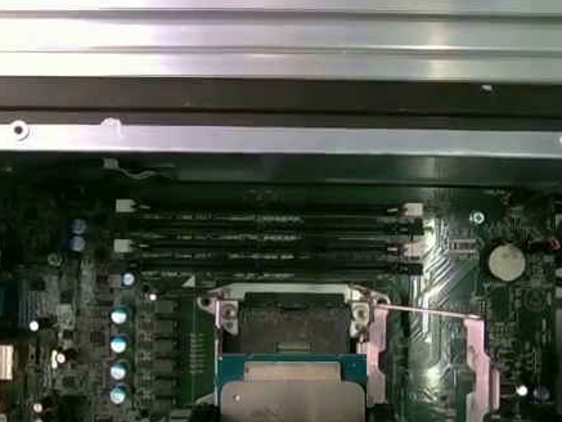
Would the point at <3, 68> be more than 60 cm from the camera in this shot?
no

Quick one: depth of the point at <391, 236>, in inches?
Roughly 10.8 in from the viewpoint.

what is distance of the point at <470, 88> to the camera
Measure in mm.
129 mm, roughly.

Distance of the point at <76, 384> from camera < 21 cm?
no

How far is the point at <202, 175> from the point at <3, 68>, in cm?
That's roughly 13.9 cm.

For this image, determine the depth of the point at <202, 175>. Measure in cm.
26.9 cm, roughly.

